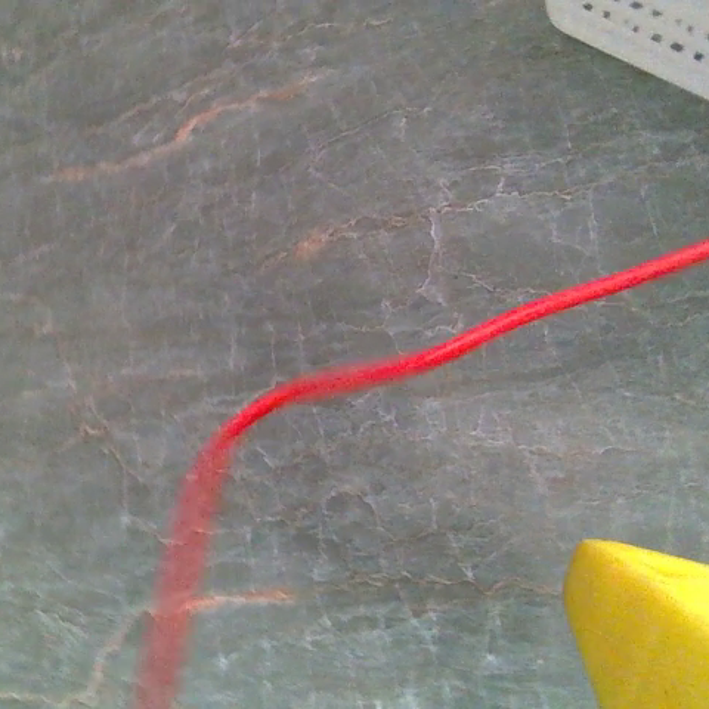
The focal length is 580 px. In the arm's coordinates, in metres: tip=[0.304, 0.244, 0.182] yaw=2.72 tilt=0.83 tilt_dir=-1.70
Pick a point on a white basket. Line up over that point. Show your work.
White basket: pixel (680, 40)
Going straight down, the gripper lands at: (394, 553)
Gap right in the picture ≈ 0.148 m
Gap up in the picture ≈ 0.225 m
Picture right, in the arm's axes = (cos(yaw), sin(yaw)) = (cos(2.72), sin(2.72)) = (-0.912, 0.409)
Picture up, in the arm's axes = (-sin(yaw), cos(yaw)) = (-0.409, -0.912)
Move = gap right × picture right + gap up × picture up = 0.148 × (-0.912, 0.409) + 0.225 × (-0.409, -0.912) = (-0.227, -0.145) m
Target = tip + move = (0.304, 0.244) + (-0.227, -0.145) = (0.077, 0.099) m
Length of the move = √((-0.227)² + (-0.145)²) = 0.269 m
Lined up before moving (within 0.02 m)? 0.269 ≥ 0.02, so no
